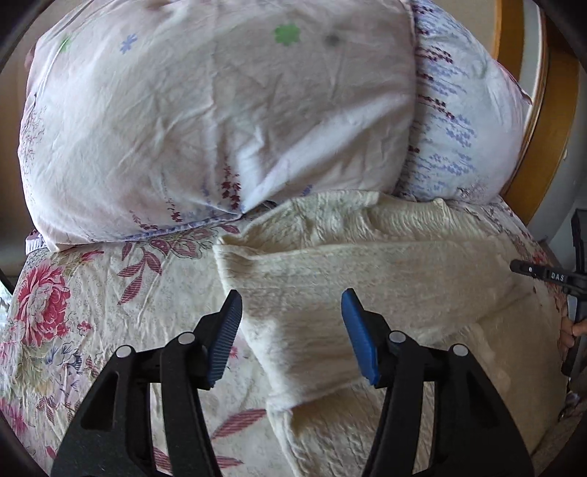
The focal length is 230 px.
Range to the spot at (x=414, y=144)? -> The spot at (x=414, y=144) lies at roughly 28.5 cm from the camera.
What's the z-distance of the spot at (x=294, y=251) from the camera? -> The camera is separated from the spot at (x=294, y=251) by 20.9 cm.
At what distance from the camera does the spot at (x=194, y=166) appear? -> In this image, the depth of the spot at (x=194, y=166) is roughly 17.5 cm.
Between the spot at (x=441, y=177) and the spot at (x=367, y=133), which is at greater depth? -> Of the pair the spot at (x=441, y=177) and the spot at (x=367, y=133), the one farther out is the spot at (x=441, y=177).
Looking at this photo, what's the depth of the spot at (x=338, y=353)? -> The spot at (x=338, y=353) is at a depth of 14.8 cm.
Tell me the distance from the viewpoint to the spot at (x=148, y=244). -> From the viewpoint of this photo, the spot at (x=148, y=244) is 21.6 cm away.
